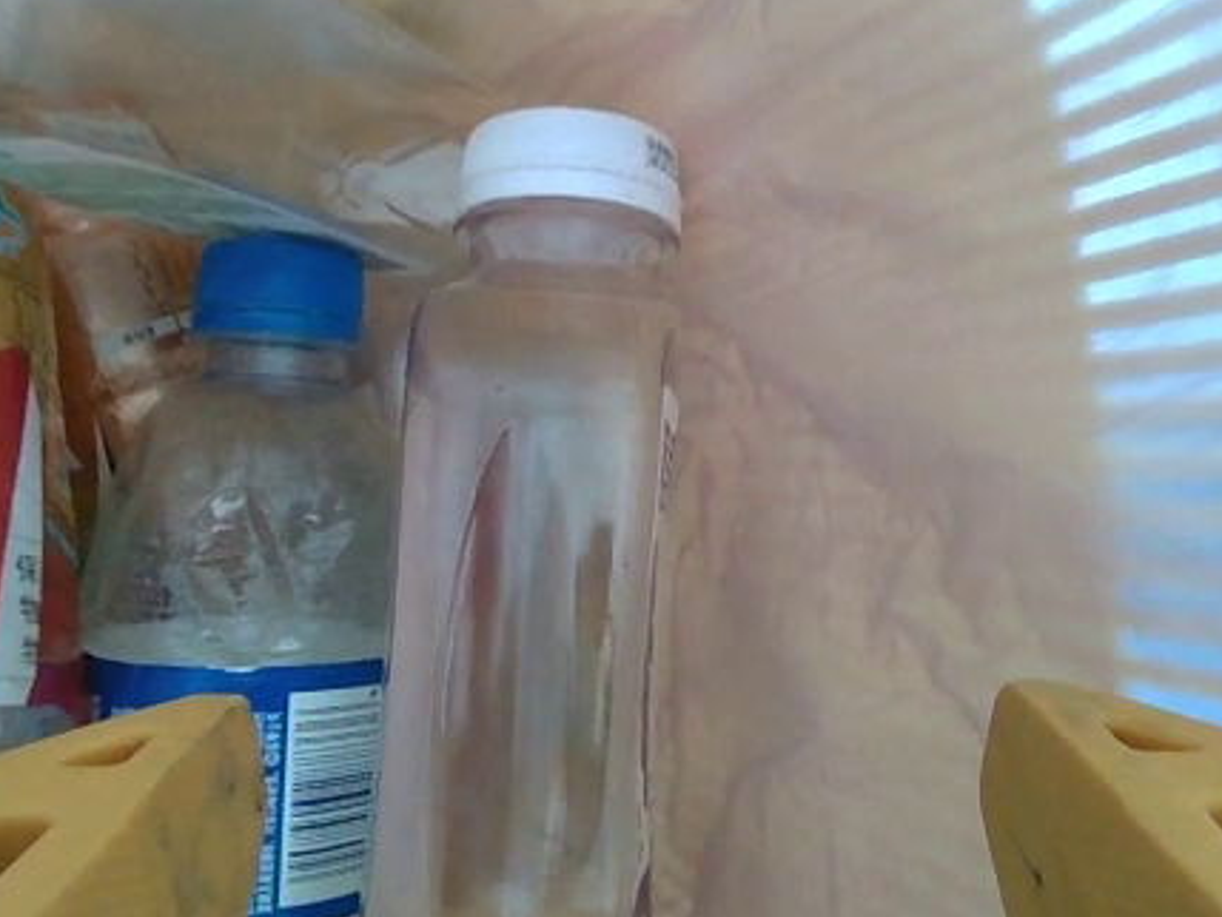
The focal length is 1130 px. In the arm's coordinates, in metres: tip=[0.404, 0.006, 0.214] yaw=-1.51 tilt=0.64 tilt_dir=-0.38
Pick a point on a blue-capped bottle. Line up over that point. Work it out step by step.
Blue-capped bottle: pixel (235, 576)
Where the gripper would land: (461, 627)
Gap right in the image ≈ -0.034 m
Gap up in the image ≈ 0.007 m
Image right, in the arm's axes = (cos(yaw), sin(yaw)) = (cos(-1.51), sin(-1.51)) = (0.061, -0.998)
Image up, in the arm's axes = (-sin(yaw), cos(yaw)) = (0.998, 0.061)
Move = gap right × image right + gap up × image up = -0.034 × (0.061, -0.998) + 0.007 × (0.998, 0.061) = (0.005, 0.034) m
New position = tip + move = (0.404, 0.006) + (0.005, 0.034) = (0.409, 0.040) m
Distance to move = √(0.005² + 0.034²) = 0.034 m
Lined up before the move (within 0.02 m)? 0.034 ≥ 0.02, so no
